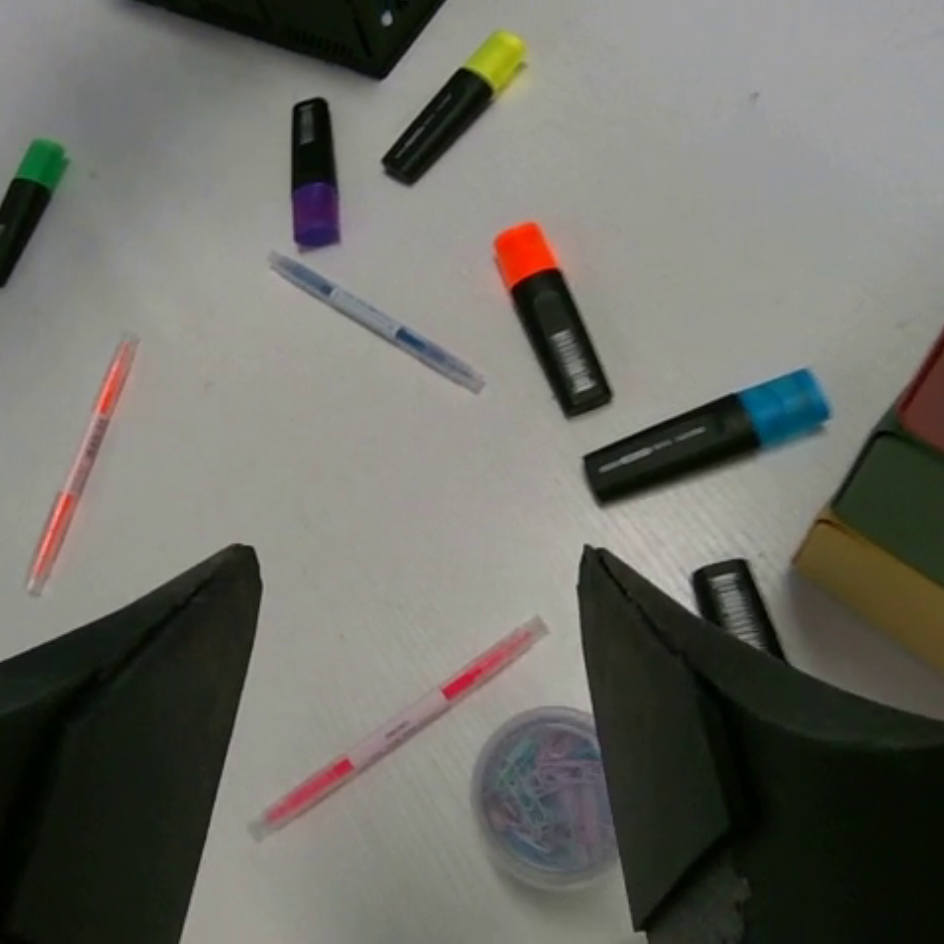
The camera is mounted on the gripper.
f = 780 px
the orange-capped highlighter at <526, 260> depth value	38.5 cm
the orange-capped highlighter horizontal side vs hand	Right
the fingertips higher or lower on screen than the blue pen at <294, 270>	Lower
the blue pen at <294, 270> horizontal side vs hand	Left
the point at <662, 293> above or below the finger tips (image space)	Above
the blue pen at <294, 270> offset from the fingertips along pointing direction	28.4 cm
